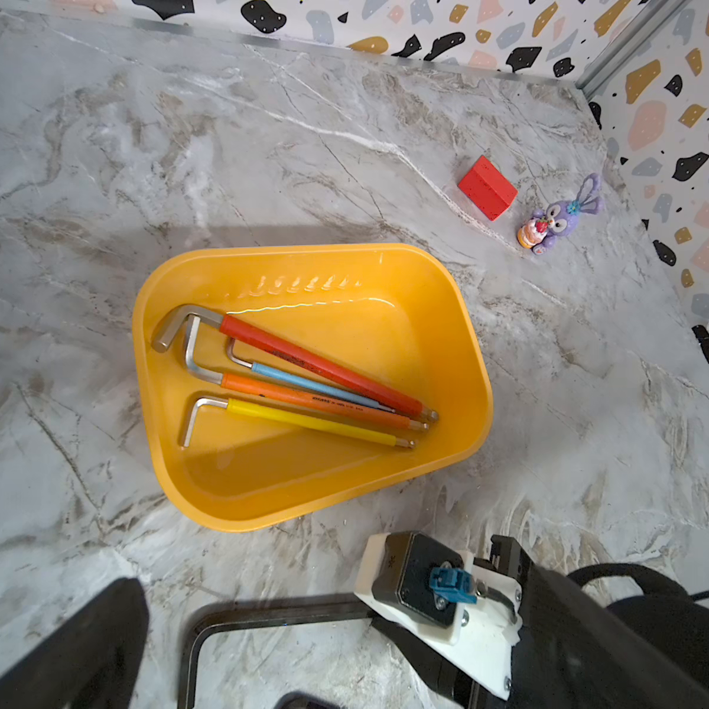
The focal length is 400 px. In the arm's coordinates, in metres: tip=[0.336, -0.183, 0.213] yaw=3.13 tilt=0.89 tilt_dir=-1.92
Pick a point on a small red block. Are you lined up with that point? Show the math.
Small red block: pixel (487, 188)
Where the gripper would land if it went straight down: (225, 551)
Error right in the image: about 0.244 m
Error up in the image: about 0.337 m
Image right, in the arm's axes = (cos(yaw), sin(yaw)) = (cos(3.13), sin(3.13)) = (-1.000, 0.012)
Image up, in the arm's axes = (-sin(yaw), cos(yaw)) = (-0.012, -1.000)
Move = error right * image right + error up * image up = 0.244 * (-1.000, 0.012) + 0.337 * (-0.012, -1.000) = (-0.248, -0.334) m
New position = tip + move = (0.336, -0.183) + (-0.248, -0.334) = (0.088, -0.517) m
Distance to move = sqrt((-0.248)^2 + (-0.334)^2) = 0.416 m
Lined up (within 0.02 m)? 0.416 >= 0.02, so no
